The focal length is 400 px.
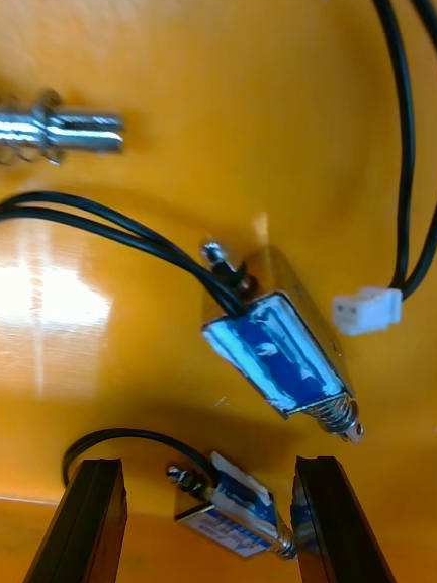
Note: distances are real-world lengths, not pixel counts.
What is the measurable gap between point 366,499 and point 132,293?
0.100m

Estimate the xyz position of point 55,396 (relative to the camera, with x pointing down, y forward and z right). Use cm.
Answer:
(2.5, 9.5, -3.9)

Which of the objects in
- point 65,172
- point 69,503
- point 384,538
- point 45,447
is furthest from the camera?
point 384,538

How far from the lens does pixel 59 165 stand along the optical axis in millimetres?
62

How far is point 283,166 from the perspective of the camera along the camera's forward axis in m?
0.062

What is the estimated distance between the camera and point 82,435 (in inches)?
4.10

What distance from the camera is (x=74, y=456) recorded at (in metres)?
0.109

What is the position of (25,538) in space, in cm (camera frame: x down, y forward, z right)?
(7.4, 11.9, -5.8)

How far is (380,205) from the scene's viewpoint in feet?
0.217

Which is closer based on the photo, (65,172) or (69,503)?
(65,172)

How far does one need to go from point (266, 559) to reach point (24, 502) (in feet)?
0.258

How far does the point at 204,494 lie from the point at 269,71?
0.099 meters

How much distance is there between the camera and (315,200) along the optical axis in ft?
0.215

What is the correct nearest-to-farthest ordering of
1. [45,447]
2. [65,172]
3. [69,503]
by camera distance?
[65,172] < [69,503] < [45,447]

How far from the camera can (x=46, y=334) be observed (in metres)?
0.083

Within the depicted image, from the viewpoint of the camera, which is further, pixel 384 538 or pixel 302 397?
pixel 384 538

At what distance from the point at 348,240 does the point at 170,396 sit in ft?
0.178

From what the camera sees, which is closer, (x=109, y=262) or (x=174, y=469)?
(x=109, y=262)

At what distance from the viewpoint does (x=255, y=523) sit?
11.0cm

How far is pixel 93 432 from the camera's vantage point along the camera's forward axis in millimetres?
103

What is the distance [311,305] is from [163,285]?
2.8 cm

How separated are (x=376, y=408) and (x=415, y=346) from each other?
0.021 m

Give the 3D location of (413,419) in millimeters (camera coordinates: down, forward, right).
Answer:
(32, 100, 49)
